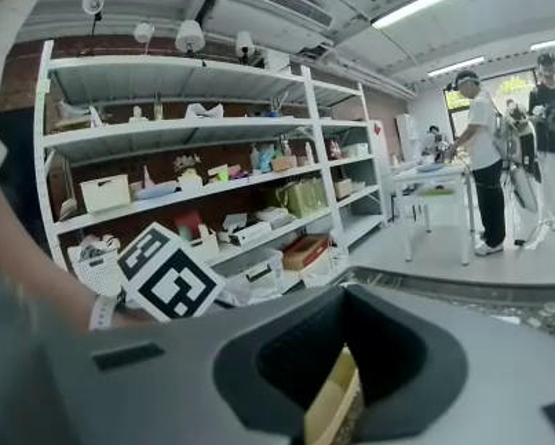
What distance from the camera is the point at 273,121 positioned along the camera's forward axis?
1.50 metres

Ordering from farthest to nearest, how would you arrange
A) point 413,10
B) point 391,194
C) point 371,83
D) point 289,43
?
point 371,83 → point 391,194 → point 289,43 → point 413,10

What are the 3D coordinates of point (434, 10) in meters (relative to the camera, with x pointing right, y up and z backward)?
(1.890, 2.820, -1.316)

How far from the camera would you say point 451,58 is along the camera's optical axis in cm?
235.9

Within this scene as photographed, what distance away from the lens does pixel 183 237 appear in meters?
1.24

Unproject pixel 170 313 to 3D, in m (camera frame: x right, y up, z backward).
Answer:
(-0.095, -0.079, -0.180)

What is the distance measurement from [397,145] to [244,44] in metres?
4.25

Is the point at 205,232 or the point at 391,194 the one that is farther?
the point at 391,194

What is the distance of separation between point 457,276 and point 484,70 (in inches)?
207.84

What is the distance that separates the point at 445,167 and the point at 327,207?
1112 millimetres

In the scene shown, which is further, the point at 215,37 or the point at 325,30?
the point at 325,30

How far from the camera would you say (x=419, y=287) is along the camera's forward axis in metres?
0.43

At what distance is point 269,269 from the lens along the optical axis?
1.41 meters

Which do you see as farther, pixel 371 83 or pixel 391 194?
pixel 371 83

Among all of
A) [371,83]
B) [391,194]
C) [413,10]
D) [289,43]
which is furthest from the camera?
[371,83]

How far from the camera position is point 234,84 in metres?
1.57

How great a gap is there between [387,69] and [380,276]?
15.398 ft

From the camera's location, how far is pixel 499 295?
27.6 centimetres

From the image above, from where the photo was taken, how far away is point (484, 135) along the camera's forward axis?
903 millimetres

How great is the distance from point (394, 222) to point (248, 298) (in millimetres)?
2192

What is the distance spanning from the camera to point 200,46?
123.7cm

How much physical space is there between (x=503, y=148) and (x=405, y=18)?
8.113ft

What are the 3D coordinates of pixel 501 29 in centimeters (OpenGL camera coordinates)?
(348.7, 313.5, -112.5)
